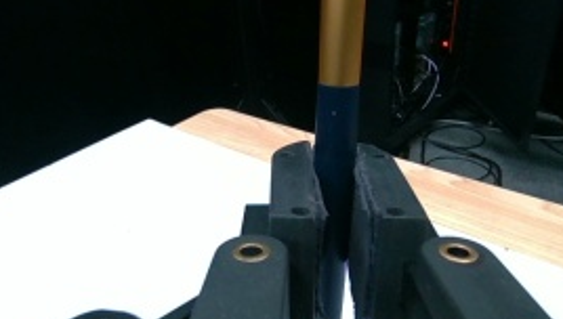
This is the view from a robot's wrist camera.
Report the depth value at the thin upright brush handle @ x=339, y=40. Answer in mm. 83 millimetres
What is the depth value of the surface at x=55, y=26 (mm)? 850 millimetres
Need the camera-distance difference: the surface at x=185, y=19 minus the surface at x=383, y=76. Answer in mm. -373 millimetres
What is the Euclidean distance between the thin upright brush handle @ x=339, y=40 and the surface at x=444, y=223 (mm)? 301 millimetres
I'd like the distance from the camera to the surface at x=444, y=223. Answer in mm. 351 millimetres
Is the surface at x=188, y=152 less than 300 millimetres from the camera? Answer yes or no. no
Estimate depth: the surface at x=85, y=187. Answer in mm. 414 millimetres
